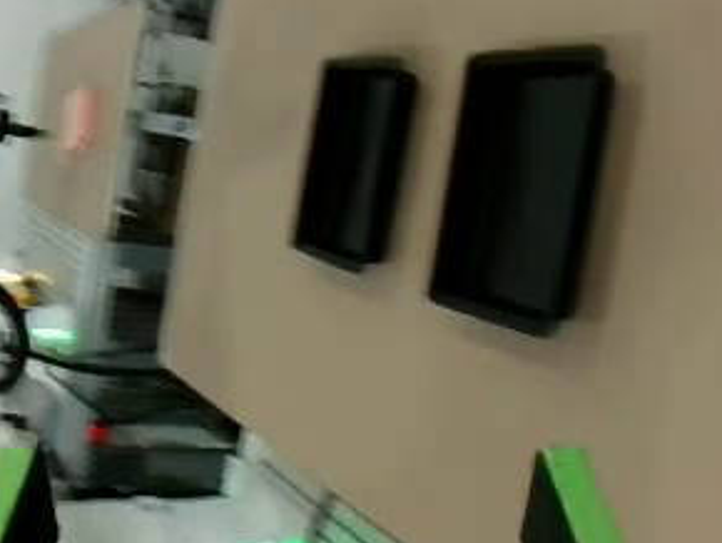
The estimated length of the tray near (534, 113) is 19.1 cm.
